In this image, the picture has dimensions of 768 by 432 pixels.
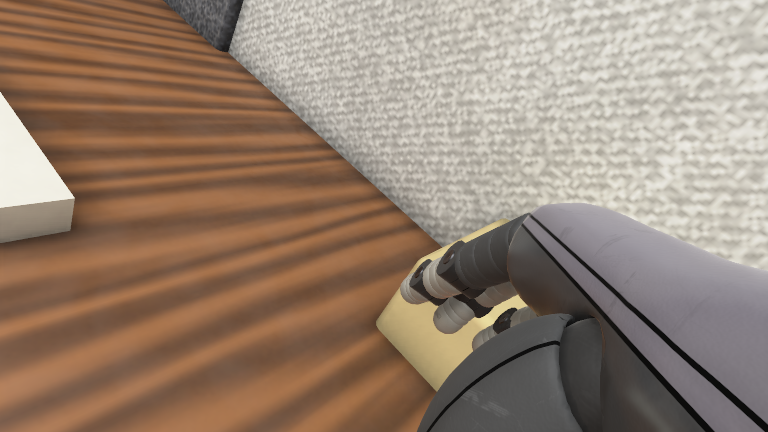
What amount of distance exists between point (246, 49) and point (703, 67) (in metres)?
0.642

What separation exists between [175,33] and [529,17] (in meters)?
0.569

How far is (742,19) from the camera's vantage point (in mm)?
385

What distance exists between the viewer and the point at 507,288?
0.179 metres

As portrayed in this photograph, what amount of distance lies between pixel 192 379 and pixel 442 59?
44.1 centimetres

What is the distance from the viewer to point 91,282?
1.061 feet

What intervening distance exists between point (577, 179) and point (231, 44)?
0.609 metres

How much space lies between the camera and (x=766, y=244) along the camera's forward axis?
0.402 m

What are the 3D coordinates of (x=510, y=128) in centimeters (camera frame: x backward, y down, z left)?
(-51.7, -10.1, -14.6)

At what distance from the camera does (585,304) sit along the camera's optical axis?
7.7cm

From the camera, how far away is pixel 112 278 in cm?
33.4

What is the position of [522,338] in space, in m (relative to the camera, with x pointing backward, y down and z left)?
(-0.076, 0.021, -0.024)

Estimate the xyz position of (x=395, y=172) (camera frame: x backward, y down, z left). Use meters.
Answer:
(-0.621, -0.060, -0.016)

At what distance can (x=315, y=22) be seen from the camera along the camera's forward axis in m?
0.656

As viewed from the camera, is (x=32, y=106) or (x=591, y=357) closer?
(x=591, y=357)

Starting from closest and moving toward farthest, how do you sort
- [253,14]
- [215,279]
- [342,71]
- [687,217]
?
[215,279] < [687,217] < [342,71] < [253,14]

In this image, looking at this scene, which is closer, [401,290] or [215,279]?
[401,290]

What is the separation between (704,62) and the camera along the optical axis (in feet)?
1.328

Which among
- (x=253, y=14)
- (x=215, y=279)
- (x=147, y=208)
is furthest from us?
(x=253, y=14)

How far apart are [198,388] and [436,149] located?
0.394 metres

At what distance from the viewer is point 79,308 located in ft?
0.999

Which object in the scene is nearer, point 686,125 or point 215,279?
point 215,279

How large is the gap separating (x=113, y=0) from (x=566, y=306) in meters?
0.878
